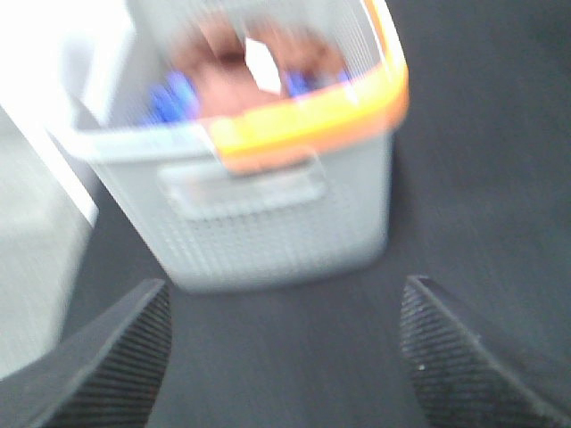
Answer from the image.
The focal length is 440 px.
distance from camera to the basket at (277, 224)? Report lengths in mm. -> Approximately 377 millimeters.
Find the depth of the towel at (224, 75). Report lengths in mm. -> Approximately 517 millimeters.
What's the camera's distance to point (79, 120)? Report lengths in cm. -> Approximately 34.6 centimeters.
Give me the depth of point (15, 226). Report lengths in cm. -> Approximately 154.7 centimeters.
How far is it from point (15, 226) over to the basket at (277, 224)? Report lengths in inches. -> Approximately 58.9 inches.
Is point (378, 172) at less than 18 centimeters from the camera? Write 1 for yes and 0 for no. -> 0
